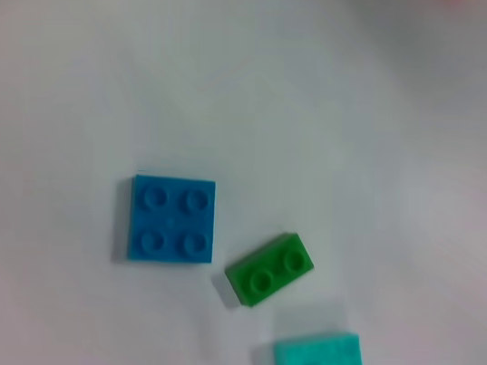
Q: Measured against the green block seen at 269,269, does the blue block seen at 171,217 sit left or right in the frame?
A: Left.
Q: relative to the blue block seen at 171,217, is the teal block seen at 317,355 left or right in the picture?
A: Right.
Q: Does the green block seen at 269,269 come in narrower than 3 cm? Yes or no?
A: Yes.
